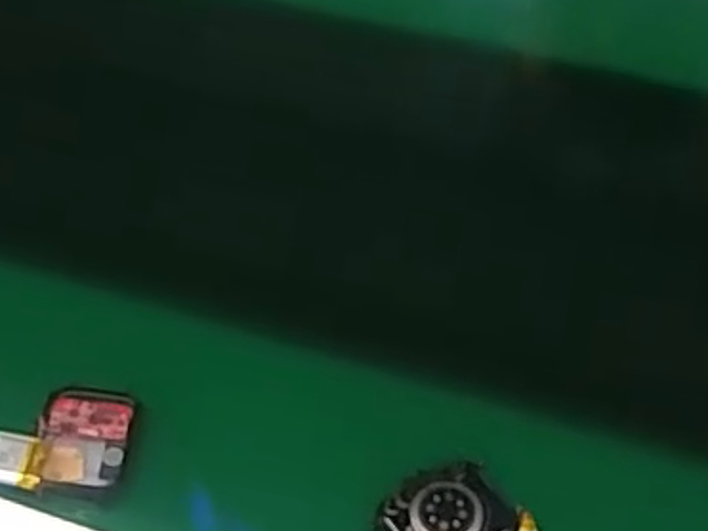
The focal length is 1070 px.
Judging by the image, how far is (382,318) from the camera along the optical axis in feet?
2.457

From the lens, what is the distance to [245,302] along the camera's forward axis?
2.324 feet

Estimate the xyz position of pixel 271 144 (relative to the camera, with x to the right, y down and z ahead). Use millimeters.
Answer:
(-56, -80, 704)

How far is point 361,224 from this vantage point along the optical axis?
737 mm

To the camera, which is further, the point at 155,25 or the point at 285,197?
the point at 285,197

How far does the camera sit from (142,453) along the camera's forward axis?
39.0cm

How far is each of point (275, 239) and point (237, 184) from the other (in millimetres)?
47

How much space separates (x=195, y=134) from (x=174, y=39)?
0.200ft

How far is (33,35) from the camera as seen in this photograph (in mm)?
594

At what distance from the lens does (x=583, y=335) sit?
1.087 metres

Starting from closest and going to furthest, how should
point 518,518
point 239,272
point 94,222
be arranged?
point 518,518 → point 94,222 → point 239,272

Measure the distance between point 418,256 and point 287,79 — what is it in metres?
0.157

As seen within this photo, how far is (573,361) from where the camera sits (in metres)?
1.086

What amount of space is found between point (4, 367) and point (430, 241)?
38.5 centimetres

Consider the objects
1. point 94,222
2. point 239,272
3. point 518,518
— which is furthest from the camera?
point 239,272

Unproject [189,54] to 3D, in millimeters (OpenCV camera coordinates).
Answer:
(-104, -132, 663)

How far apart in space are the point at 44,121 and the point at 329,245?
216mm

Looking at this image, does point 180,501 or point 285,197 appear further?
point 285,197

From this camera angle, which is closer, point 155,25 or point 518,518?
point 518,518

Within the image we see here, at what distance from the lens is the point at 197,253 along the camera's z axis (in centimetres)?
68.9

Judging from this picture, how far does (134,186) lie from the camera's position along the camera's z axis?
656mm

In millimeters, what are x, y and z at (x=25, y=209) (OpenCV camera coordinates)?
(-192, -33, 607)

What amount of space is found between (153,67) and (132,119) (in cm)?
3.4
